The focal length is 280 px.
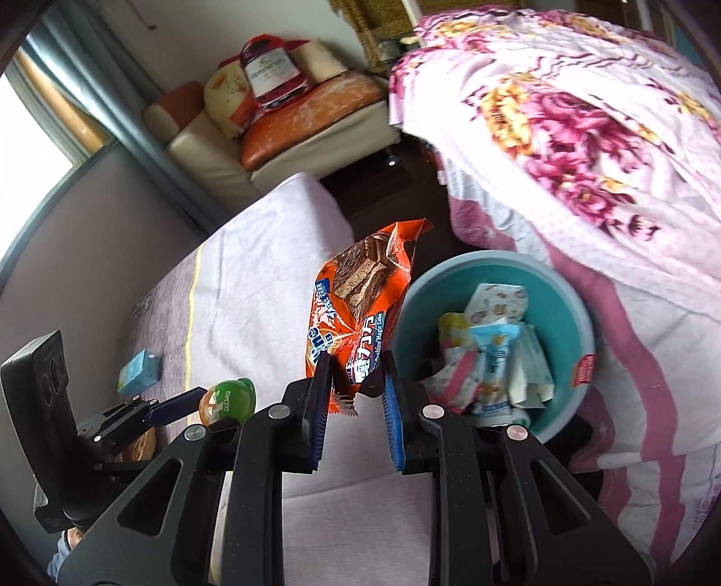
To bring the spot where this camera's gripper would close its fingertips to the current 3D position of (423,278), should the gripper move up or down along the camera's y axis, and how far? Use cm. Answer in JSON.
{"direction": "up", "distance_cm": 5.2}

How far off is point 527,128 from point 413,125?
33.7cm

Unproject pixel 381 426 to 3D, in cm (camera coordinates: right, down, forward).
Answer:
(2.1, 11.2, 20.8)

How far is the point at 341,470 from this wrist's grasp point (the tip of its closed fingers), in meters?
0.14

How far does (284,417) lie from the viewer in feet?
0.24

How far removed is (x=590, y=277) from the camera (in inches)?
9.34

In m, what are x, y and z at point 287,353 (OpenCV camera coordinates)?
(-0.073, 0.066, 0.286)

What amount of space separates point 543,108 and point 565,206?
133mm

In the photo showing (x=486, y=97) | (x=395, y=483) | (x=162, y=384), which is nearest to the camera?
(x=395, y=483)

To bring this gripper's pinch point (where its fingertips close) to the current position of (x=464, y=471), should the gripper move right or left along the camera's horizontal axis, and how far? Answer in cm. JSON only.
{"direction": "right", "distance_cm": 2.4}

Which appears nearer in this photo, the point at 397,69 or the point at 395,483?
the point at 395,483

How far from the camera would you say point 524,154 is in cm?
24.9

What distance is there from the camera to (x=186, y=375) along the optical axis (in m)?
0.34

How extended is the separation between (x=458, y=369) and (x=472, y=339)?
3.26 inches

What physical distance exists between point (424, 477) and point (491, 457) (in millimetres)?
174

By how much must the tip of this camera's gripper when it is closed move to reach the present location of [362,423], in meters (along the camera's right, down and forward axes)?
(0.005, 0.075, 0.086)

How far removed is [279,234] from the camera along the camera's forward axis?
1.324ft

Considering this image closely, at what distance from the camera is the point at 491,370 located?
0.29m

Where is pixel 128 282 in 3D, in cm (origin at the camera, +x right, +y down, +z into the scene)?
(-74.1, -2.7, 67.9)

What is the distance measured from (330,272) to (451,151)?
0.44 metres

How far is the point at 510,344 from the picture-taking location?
30.1 centimetres

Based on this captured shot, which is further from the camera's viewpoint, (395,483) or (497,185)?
(497,185)

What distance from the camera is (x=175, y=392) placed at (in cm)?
33.6

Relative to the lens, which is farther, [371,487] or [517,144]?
[517,144]

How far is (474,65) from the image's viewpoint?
13.07 inches

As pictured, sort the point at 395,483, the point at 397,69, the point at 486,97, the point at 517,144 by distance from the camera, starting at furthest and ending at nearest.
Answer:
the point at 397,69 > the point at 486,97 > the point at 517,144 > the point at 395,483

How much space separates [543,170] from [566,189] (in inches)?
1.42
